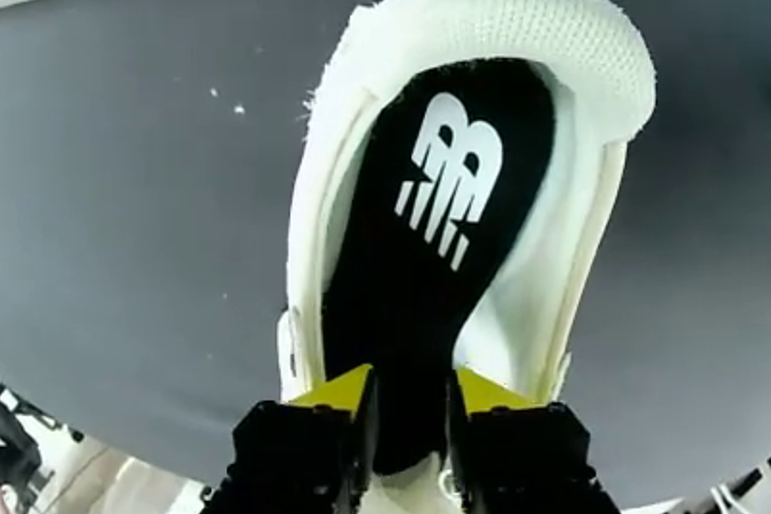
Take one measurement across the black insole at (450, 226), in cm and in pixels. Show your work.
True size ≈ 5.8 cm
Endpoints: (353, 194), (512, 247)
Size in pixels = √((512 - 353)² + (247 - 194)²) = 168 px
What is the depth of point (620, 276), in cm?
19.6
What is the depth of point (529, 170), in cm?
12.8
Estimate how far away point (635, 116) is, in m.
0.068
